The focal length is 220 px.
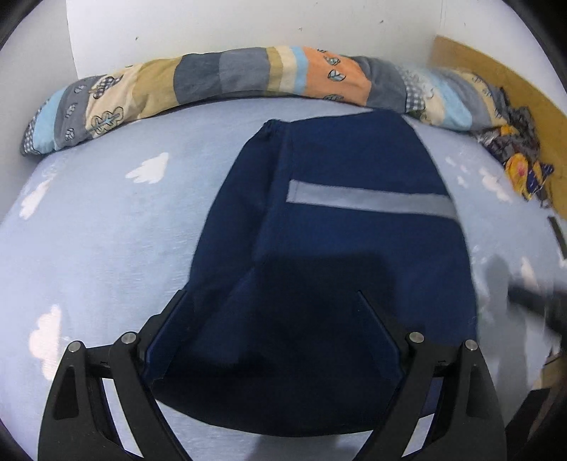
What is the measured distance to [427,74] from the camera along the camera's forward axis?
449 mm

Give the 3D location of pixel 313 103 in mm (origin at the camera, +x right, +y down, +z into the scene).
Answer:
(93, -312, 455)

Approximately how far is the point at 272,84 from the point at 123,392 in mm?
548

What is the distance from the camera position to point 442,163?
0.35m

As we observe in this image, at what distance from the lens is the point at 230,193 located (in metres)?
0.22

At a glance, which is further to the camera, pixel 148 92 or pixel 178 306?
pixel 148 92

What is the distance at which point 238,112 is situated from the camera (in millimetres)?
415

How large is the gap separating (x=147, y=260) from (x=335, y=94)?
1.734 ft

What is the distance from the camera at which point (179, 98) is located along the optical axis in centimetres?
40.5

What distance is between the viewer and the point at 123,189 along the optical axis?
27.7 centimetres

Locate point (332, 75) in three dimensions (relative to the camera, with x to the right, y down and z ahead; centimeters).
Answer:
(13.8, -37.7, 40.9)

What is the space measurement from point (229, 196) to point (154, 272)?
111 millimetres

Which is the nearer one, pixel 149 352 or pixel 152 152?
pixel 149 352

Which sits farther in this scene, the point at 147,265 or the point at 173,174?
the point at 173,174

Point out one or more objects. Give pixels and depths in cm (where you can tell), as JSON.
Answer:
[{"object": "bolster", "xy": [247, 74], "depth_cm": 39.2}, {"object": "garment", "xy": [340, 248]}]

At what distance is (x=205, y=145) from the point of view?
338mm

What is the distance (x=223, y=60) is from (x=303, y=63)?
18.4cm

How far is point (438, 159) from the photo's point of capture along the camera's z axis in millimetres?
358
